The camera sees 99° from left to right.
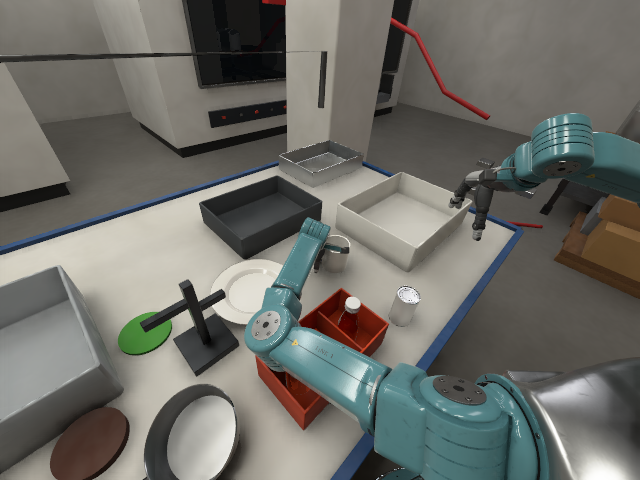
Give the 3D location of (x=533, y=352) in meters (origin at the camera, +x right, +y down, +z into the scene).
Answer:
(1.310, 0.690, 1.687)

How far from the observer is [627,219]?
2065mm

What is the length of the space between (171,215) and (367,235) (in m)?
0.75

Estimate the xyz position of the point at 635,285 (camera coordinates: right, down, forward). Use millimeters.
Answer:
(2364, 341, 2059)

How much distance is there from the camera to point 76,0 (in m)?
3.79

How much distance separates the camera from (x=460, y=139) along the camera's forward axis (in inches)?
188.87

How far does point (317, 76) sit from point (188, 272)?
2088 mm

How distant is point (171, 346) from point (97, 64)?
5.57m

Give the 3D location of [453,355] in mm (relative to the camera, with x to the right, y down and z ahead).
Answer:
(795, 688, 1638)

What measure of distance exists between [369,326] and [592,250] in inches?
97.74

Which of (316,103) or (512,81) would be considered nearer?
(316,103)

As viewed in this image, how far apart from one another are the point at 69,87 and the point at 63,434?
5.59m

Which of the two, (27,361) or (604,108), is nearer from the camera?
(27,361)

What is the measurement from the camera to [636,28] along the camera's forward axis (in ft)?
12.72

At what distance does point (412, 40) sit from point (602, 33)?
3.13m

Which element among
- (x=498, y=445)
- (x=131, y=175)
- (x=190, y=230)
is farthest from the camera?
(x=131, y=175)

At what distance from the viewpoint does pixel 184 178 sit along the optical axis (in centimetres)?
309.5

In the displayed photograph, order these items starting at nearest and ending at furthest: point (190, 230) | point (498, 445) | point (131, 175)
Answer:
point (498, 445) → point (190, 230) → point (131, 175)

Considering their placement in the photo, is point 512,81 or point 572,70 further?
point 512,81

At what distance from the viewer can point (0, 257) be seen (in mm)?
842

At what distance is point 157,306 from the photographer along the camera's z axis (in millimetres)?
742

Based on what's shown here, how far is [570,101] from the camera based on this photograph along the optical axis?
4634mm

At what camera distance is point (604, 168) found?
37.3 centimetres
